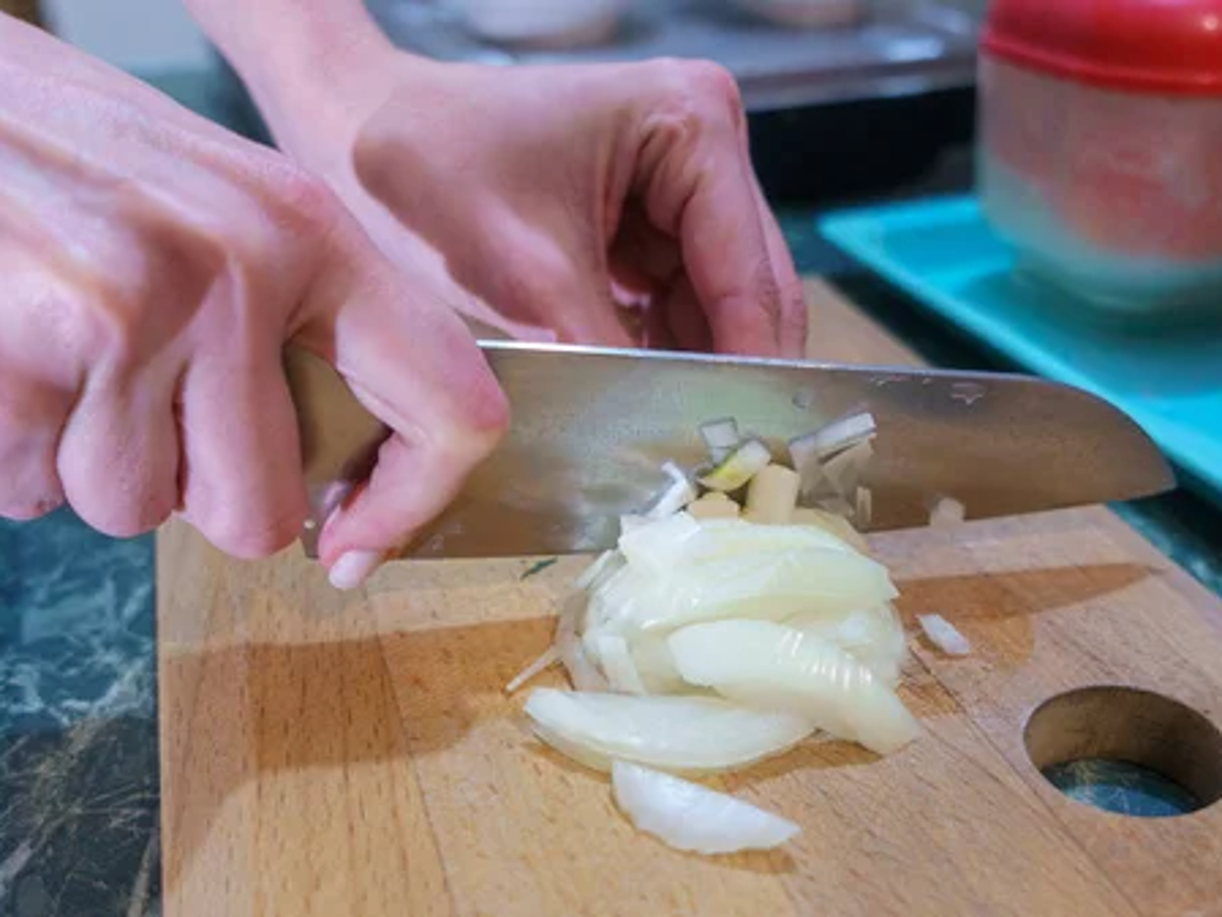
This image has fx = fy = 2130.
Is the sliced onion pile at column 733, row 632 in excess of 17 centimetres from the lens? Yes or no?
yes
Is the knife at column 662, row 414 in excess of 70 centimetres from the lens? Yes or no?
no
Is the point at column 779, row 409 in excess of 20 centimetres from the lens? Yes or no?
yes
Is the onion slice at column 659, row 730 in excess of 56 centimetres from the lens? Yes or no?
no
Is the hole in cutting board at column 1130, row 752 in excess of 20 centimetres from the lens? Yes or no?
yes
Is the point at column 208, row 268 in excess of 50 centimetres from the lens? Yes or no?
no
